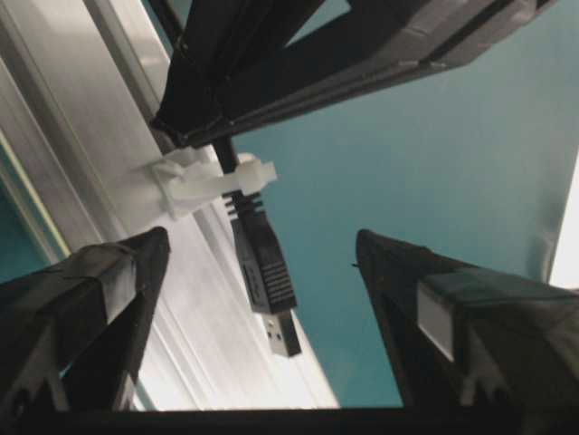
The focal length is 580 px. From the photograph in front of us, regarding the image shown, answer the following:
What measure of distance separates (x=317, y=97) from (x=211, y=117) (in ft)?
0.103

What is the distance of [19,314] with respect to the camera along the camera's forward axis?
8.7 cm

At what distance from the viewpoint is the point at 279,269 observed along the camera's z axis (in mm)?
148

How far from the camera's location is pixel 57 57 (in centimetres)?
16.8

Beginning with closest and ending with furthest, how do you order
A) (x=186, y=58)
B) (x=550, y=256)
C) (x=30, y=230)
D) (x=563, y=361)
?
(x=563, y=361)
(x=186, y=58)
(x=30, y=230)
(x=550, y=256)

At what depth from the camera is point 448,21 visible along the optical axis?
0.330 feet

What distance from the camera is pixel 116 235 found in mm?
175

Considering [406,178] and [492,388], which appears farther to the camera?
[406,178]

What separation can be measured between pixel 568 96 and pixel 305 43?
0.359 m

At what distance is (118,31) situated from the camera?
0.591 ft

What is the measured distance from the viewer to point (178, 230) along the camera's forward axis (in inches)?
7.41

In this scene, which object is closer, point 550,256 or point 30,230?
point 30,230

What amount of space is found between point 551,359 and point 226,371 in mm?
136

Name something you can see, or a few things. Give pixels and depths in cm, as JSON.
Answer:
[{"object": "plug", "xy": [268, 282], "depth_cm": 14.6}]

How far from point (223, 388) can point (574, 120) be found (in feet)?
1.115

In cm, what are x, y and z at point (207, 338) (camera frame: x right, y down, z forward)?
(-2.3, 4.2, 19.2)

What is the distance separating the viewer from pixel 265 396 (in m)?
0.204

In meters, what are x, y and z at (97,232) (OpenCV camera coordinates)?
(-0.054, 0.006, 0.171)
